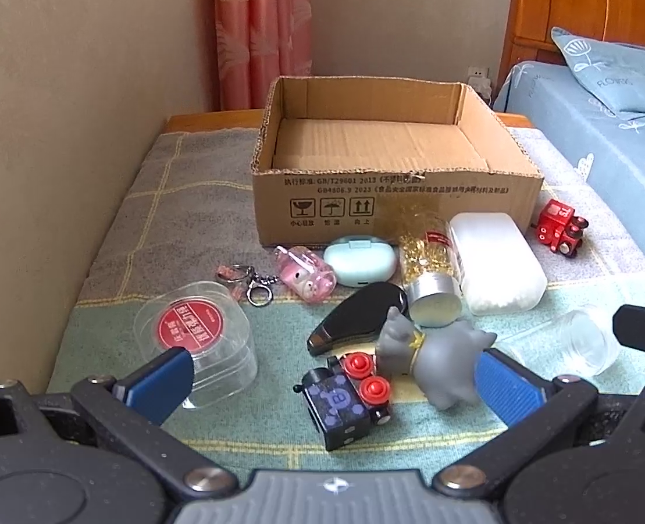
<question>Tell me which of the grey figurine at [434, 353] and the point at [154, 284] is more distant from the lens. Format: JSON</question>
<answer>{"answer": "point at [154, 284]"}</answer>
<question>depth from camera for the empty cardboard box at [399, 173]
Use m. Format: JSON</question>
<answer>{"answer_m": 0.333}</answer>
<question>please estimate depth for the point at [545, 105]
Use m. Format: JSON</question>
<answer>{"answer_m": 1.083}</answer>
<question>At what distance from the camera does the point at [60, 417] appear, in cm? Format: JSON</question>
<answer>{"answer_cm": 8.3}</answer>
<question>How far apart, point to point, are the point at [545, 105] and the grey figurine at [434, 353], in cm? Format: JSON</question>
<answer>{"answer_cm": 113.1}</answer>
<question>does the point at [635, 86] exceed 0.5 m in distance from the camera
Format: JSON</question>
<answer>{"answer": true}</answer>
